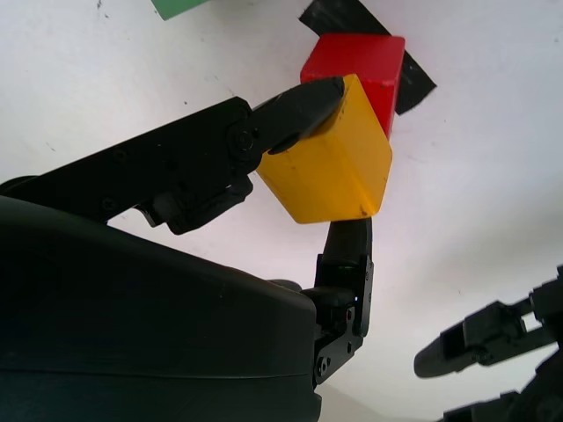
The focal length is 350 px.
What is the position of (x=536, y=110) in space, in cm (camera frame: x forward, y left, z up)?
(19.4, -14.0, 5.8)

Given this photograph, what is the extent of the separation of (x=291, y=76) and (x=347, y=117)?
114 mm

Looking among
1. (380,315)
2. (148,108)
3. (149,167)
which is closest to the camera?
(149,167)

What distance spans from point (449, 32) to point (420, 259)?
0.687 feet

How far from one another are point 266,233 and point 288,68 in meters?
0.200

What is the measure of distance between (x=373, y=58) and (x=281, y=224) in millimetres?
213

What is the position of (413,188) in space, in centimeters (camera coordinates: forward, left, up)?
(26.6, -9.6, 1.8)

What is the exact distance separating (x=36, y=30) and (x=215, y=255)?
0.983 feet

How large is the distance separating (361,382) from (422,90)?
2.134ft

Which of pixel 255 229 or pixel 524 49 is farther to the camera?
pixel 255 229

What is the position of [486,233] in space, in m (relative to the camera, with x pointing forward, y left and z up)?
(0.276, -0.159, -0.017)

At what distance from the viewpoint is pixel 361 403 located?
82.0 centimetres

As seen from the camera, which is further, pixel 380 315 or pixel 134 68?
pixel 380 315

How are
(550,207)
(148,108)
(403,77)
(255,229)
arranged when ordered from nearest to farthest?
(403,77) < (550,207) < (148,108) < (255,229)

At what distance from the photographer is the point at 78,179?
0.221 feet

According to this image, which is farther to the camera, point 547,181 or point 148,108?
point 148,108

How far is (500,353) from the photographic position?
7.61 inches

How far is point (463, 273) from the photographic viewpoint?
325 mm

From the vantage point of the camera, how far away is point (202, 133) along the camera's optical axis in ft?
0.279

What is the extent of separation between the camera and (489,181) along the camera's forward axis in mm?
239

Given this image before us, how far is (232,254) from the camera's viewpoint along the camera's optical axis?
0.448m

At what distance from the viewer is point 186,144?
8.2cm

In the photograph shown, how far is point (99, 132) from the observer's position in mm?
340
